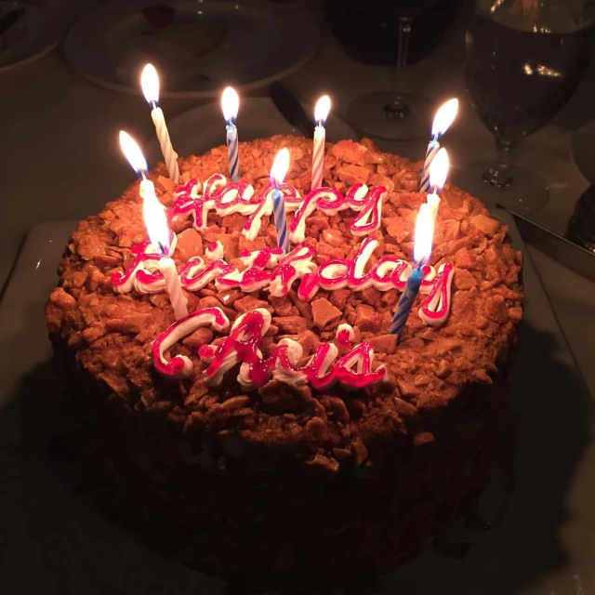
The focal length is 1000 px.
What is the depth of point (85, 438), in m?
0.508
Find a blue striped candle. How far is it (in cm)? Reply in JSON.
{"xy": [417, 271], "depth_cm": 43.8}
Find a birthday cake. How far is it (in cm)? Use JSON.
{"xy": [291, 363], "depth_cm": 44.7}
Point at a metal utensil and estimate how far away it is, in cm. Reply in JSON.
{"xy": [291, 109], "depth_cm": 75.2}
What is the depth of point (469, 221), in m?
0.527
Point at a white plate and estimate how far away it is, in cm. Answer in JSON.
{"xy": [249, 127], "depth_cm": 74.9}
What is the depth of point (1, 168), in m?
0.743
